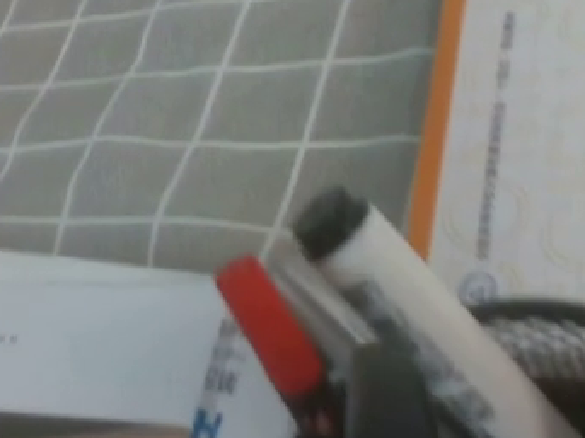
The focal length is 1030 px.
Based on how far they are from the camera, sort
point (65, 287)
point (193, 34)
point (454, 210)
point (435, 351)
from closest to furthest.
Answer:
1. point (435, 351)
2. point (454, 210)
3. point (65, 287)
4. point (193, 34)

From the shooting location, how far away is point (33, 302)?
34.9 centimetres

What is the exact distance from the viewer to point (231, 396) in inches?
11.77

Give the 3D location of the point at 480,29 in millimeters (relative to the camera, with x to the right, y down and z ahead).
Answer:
(64, -65, 365)

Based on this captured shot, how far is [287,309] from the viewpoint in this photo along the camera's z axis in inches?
7.34

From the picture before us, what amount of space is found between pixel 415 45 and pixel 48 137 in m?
0.164

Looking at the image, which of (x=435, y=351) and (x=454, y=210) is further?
(x=454, y=210)

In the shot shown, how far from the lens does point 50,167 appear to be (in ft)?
1.422

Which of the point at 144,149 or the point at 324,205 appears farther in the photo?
the point at 144,149

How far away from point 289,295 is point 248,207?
0.191 m

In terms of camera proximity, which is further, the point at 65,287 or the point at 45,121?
the point at 45,121

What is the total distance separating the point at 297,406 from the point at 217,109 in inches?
9.53

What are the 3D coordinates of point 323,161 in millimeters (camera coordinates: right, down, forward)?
(11, -21, 378)

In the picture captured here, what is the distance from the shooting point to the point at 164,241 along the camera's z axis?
1.258 ft

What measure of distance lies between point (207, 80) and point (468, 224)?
154 mm

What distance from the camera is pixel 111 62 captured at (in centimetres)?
46.1

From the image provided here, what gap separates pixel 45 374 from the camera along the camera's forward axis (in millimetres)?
329

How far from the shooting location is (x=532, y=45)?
0.351 meters

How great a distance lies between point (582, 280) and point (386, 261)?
123mm

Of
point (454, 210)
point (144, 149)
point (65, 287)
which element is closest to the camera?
point (454, 210)

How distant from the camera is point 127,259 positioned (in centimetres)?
38.5

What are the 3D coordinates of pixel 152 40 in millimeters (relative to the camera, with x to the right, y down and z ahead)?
(-63, -80, 459)

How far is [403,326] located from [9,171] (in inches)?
11.57
